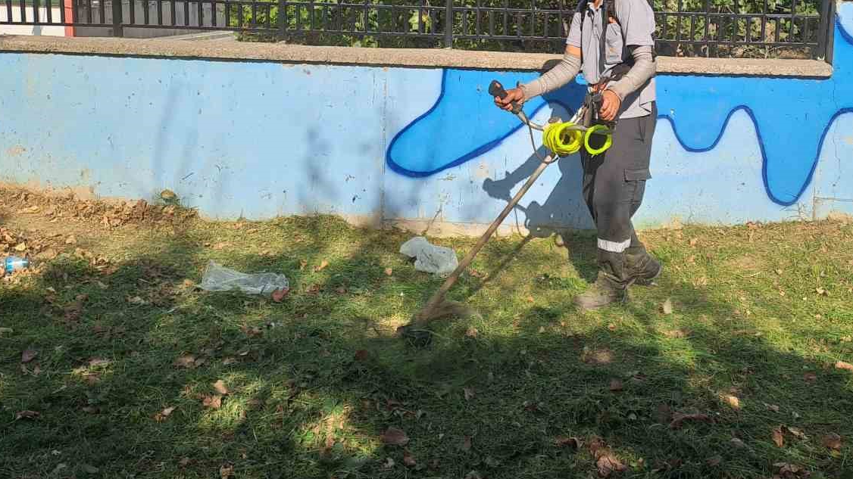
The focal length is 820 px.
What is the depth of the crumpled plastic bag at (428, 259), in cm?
532.8
